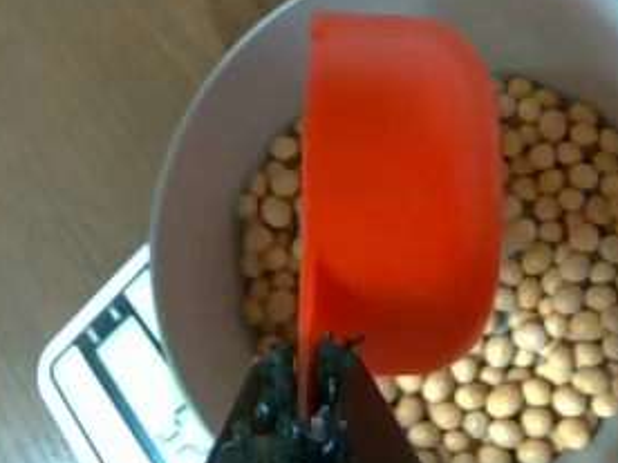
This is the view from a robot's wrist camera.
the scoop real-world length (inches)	2.2
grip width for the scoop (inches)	1.2
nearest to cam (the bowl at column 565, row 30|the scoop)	scoop
